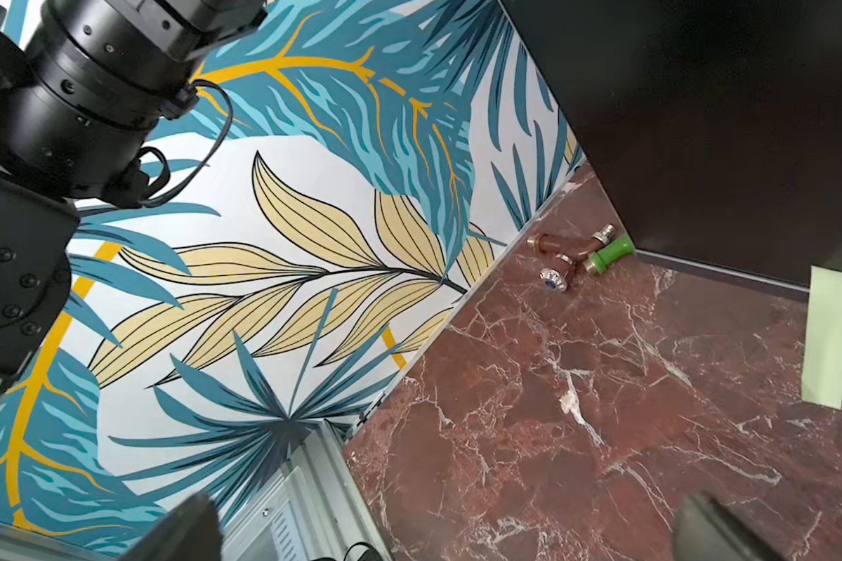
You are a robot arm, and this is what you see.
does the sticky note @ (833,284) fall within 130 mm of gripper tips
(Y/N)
N
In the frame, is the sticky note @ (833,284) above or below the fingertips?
above
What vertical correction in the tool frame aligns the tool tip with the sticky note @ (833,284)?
48 mm down
